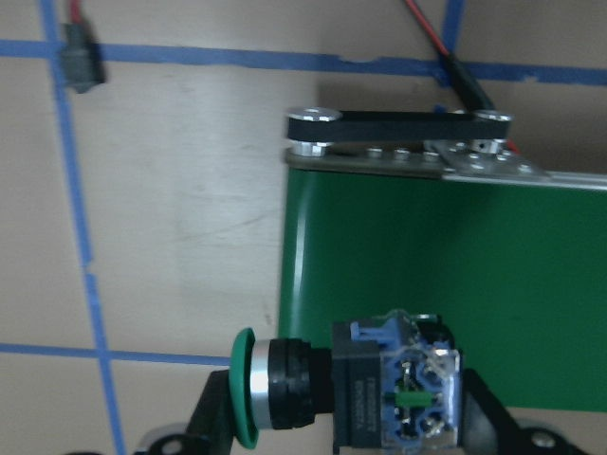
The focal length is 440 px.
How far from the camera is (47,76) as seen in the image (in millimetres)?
261

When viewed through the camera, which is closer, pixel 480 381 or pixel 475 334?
pixel 480 381

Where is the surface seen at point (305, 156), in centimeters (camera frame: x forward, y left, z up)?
(21.0, 0.0, 3.5)

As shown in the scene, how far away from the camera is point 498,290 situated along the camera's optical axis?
22.8cm

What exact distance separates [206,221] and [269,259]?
5.0 cm

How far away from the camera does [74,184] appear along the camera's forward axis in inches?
11.37

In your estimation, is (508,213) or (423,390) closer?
(423,390)

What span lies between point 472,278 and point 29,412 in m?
0.374

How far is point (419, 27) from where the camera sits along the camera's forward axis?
245mm

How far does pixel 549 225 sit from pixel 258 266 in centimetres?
18.1

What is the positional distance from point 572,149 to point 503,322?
121mm

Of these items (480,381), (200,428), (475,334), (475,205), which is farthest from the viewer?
(475,334)

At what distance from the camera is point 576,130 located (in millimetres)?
266

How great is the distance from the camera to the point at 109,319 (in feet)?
1.086

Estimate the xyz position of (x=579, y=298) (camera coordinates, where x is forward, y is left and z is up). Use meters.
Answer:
(0.229, -0.143, -0.036)

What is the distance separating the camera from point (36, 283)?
321mm

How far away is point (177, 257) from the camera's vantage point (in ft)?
1.010

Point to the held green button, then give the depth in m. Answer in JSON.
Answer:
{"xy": [351, 392], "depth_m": 0.131}
